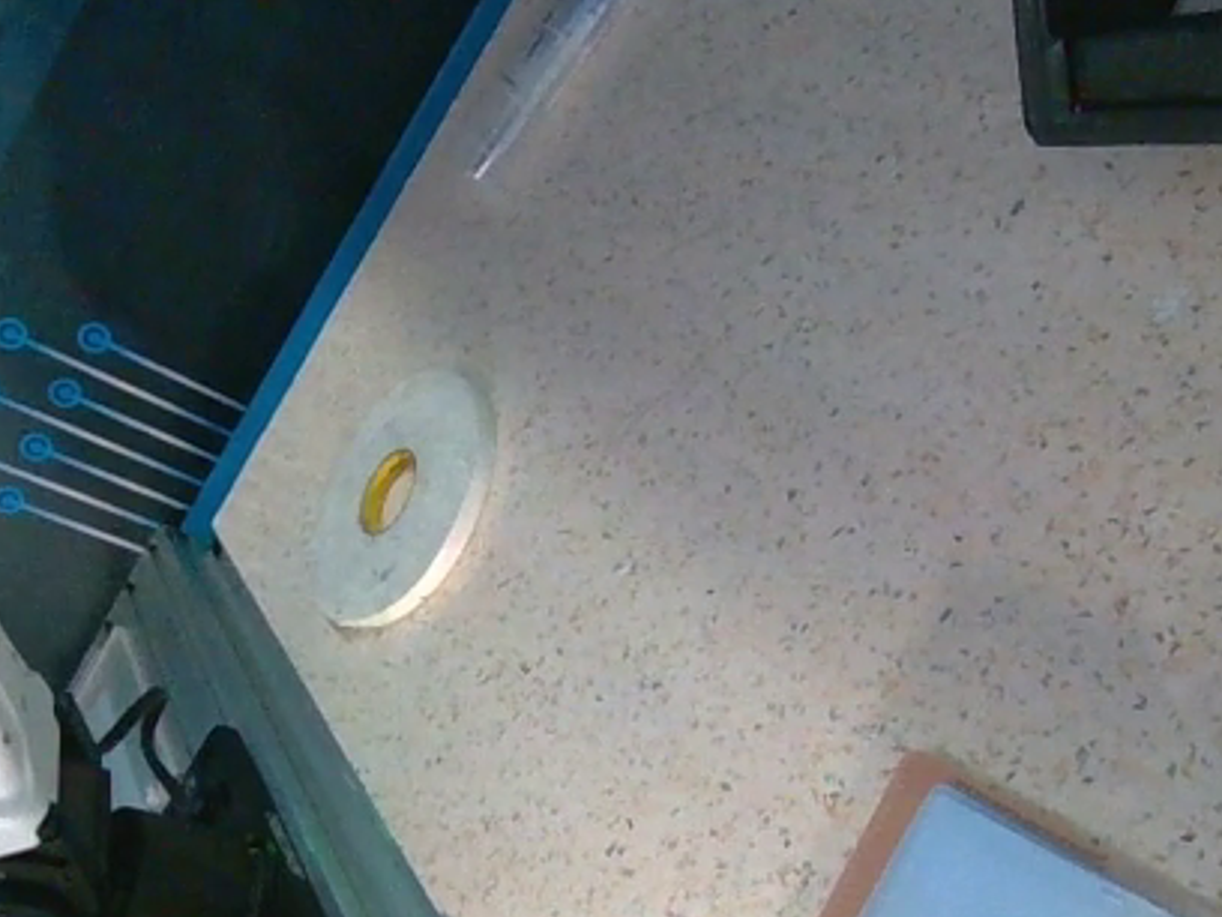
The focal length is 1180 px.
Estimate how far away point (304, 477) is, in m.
0.615
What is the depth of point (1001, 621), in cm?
30.1
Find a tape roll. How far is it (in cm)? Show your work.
Position in the image: (408, 486)
Endpoints: (335, 622), (469, 381)
Apparent size = √((469 - 335)² + (622 - 381)²) = 276 px
True size ≈ 12.1 cm
Distance from the camera = focal length × true size / apparent size = 1180 × 12.1 / 276 = 51.7 cm
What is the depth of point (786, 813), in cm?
32.9
